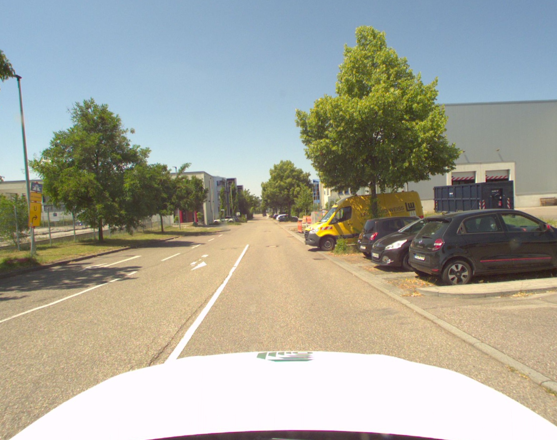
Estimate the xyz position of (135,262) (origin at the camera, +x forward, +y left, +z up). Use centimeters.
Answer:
(1508, 627, -182)

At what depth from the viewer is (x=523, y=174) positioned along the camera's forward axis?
36.9m

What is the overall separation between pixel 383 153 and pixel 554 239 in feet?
22.6

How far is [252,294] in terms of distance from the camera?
7.51 metres

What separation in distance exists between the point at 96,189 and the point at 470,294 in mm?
19591

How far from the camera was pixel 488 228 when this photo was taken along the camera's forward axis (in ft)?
24.1

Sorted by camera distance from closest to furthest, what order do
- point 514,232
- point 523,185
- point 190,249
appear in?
point 514,232 → point 190,249 → point 523,185

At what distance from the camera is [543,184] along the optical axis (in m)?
37.1

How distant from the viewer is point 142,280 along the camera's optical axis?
1027cm

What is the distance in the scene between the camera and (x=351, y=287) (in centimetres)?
803

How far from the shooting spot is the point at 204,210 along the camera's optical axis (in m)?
62.9

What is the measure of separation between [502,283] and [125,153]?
22.5 meters

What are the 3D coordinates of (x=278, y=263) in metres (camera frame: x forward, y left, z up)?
(12.96, 0.00, -1.62)

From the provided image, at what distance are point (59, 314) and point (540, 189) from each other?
44.8m

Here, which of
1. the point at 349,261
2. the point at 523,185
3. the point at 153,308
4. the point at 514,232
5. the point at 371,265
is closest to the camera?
the point at 153,308

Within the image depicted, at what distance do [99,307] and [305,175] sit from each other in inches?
2313

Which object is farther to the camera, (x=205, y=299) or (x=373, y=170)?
(x=373, y=170)

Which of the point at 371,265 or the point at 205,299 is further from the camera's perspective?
the point at 371,265

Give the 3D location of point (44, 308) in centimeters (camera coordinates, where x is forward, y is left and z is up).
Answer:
(706, 479, -179)

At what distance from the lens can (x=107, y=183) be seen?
2089cm

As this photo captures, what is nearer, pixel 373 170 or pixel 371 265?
pixel 371 265

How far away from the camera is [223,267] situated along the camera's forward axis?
12.1 m

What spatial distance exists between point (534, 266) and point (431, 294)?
2.62 meters
